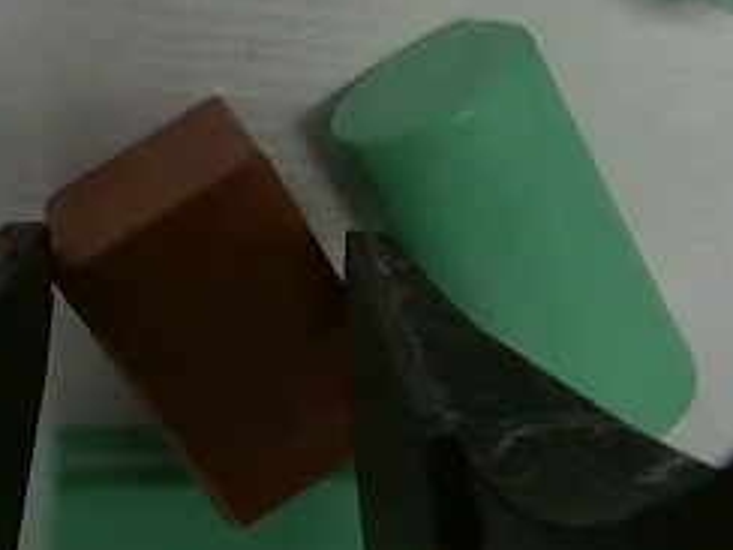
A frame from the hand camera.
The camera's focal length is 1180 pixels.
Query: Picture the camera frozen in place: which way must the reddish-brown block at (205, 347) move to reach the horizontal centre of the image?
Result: Right.
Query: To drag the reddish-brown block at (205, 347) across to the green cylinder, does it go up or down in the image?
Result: Up.
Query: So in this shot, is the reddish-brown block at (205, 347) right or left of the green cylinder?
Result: Left.
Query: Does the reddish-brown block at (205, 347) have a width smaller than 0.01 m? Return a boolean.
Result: False
